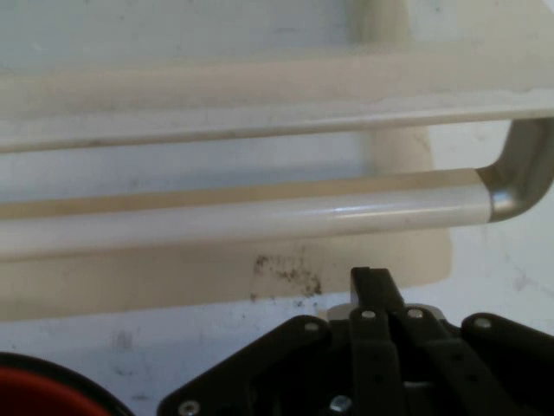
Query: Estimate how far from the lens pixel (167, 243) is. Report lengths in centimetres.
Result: It's about 19.0 centimetres away.
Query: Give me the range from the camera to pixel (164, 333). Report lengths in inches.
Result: About 9.5 inches from the camera.
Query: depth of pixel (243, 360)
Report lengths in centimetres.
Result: 11.7 centimetres from the camera.
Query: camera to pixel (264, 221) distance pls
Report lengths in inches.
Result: That's 7.4 inches.
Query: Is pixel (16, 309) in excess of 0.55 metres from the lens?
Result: nope
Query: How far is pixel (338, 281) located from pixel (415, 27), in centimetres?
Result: Close to 16.4 centimetres.
